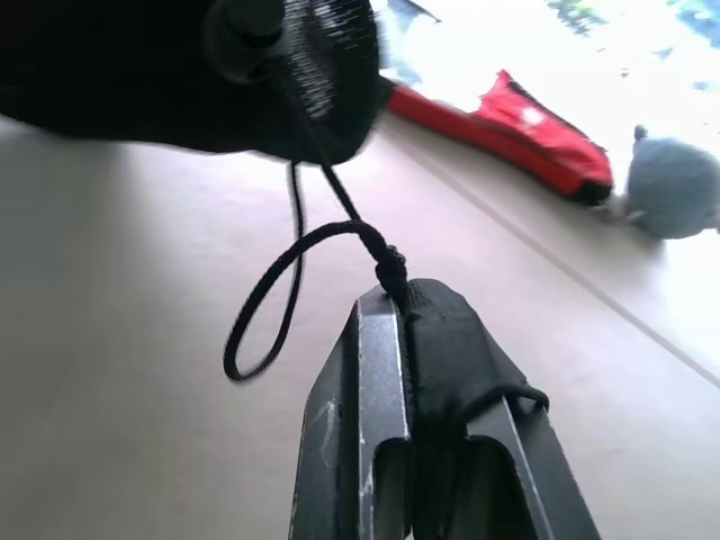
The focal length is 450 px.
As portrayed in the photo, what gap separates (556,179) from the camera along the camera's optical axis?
38.9 cm

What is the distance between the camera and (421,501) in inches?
2.51

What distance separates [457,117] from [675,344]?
0.756 feet

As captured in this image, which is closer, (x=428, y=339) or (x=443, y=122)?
(x=428, y=339)

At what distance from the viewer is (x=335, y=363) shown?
7.1 centimetres

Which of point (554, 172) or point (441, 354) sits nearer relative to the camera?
point (441, 354)

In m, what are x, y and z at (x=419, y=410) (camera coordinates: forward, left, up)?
(0.061, -0.009, -0.019)

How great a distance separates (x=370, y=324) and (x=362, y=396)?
15mm

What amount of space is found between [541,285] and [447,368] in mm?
236

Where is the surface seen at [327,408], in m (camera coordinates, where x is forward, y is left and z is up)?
(0.064, 0.004, -0.020)

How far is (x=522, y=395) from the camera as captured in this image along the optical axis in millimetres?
63

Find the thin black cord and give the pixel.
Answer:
(296, 271)

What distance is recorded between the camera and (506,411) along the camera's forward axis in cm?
6.1

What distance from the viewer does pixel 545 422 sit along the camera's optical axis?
6.2cm

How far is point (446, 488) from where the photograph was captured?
62mm

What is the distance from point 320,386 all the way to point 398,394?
13 millimetres

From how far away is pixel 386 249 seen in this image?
91mm
